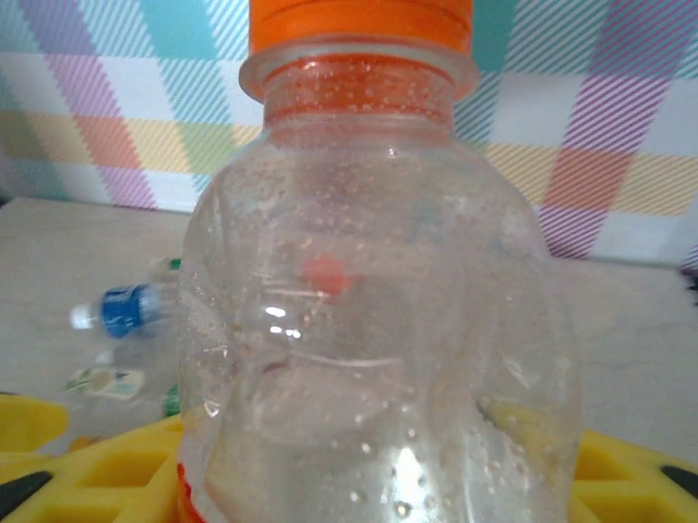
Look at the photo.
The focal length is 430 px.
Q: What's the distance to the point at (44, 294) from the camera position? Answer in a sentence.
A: The distance from the camera to the point at (44, 294) is 60.0 cm.
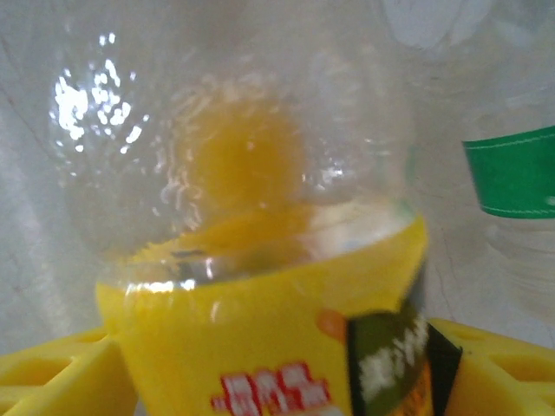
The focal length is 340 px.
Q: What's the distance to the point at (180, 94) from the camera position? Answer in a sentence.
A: The distance from the camera to the point at (180, 94) is 9.6 cm.
